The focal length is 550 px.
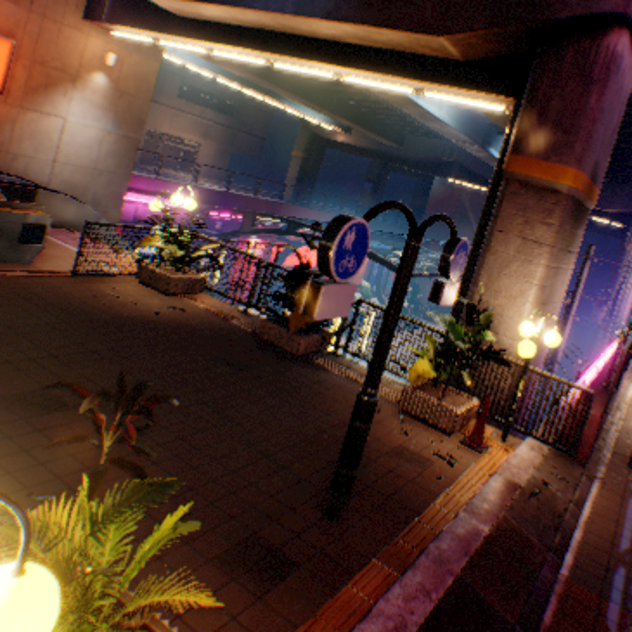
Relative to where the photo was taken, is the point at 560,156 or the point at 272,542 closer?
the point at 272,542

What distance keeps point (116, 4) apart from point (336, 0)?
386 inches

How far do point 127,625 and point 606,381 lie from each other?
10119mm

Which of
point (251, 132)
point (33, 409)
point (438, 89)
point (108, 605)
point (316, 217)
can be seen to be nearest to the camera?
point (108, 605)

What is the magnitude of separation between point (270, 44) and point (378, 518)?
12.5 m

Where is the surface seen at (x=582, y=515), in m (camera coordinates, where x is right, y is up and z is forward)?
(3.89, -2.84, 8.04)

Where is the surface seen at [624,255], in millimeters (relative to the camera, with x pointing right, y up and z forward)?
(22064, 4272, 36528)

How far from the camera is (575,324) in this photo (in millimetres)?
71272

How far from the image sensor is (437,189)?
5428cm

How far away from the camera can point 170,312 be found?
462 inches

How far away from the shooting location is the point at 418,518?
21.9 ft

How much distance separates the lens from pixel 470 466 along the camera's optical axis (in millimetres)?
8250

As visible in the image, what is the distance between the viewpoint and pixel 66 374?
8135 millimetres

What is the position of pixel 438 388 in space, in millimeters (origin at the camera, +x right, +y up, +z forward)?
(2235, -1239, 9941)

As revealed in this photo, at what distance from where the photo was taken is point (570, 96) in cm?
934

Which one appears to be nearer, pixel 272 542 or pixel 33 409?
pixel 272 542

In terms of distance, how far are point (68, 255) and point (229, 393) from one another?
7344 mm

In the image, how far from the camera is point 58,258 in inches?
530

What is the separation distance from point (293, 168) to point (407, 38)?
42.6 meters

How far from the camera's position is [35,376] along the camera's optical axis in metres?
7.89

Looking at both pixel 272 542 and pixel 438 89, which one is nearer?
pixel 272 542

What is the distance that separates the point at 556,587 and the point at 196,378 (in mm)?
5574

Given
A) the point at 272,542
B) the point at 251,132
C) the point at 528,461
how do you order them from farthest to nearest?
the point at 251,132 → the point at 528,461 → the point at 272,542
